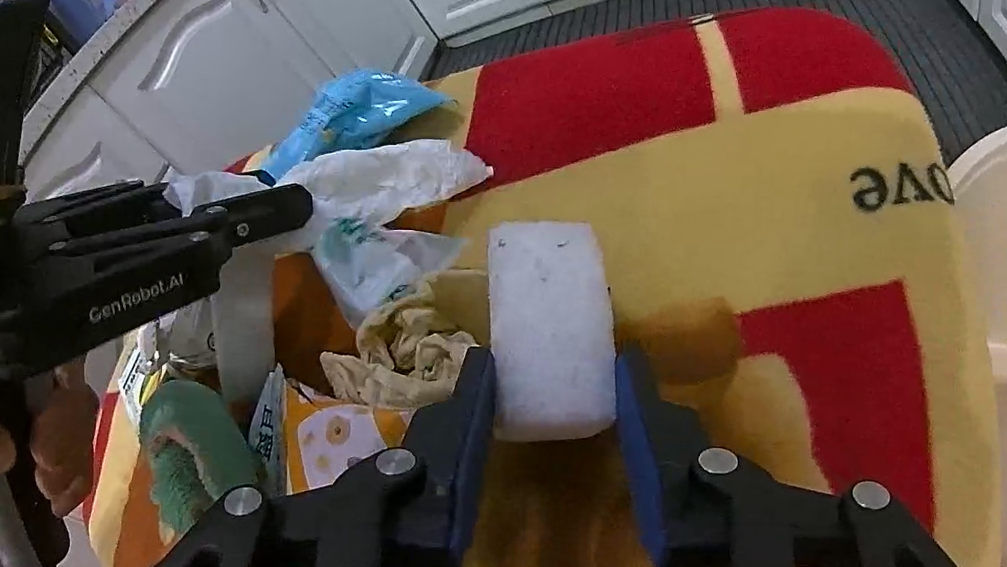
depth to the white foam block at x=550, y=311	12.3 cm.
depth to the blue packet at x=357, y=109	26.7 cm.
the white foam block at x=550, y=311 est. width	2.9 cm.
